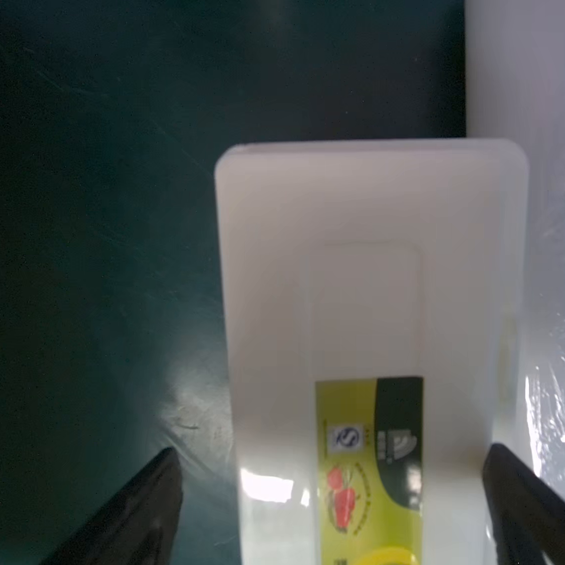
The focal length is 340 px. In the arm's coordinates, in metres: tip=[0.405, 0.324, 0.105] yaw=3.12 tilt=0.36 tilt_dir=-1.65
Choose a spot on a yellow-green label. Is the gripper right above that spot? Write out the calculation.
Yellow-green label: at (369, 411)
Spot straight below the gripper: (325, 474)
Offset right in the picture ≈ 0.012 m
Offset up in the picture ≈ 0.017 m
Picture right, in the arm's axes = (cos(yaw), sin(yaw)) = (cos(3.12), sin(3.12)) = (-1.000, 0.022)
Picture up, in the arm's axes = (-sin(yaw), cos(yaw)) = (-0.022, -1.000)
Move = offset right × picture right + offset up × picture up = 0.012 × (-1.000, 0.022) + 0.017 × (-0.022, -1.000) = (-0.012, -0.017) m
Goal = tip + move = (0.405, 0.324) + (-0.012, -0.017) = (0.393, 0.307) m
Length of the move = √((-0.012)² + (-0.017)²) = 0.021 m
Lined up (within 0.02 m)? 0.021 ≥ 0.02, so no
